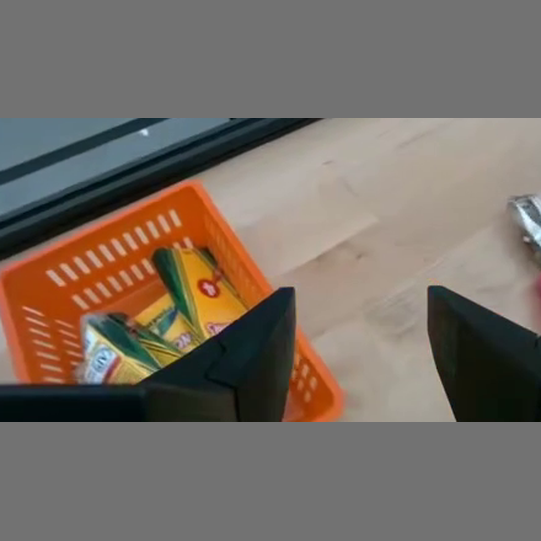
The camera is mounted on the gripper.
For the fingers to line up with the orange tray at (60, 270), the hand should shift 15.3 cm left.
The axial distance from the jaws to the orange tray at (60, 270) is 9.8 cm.
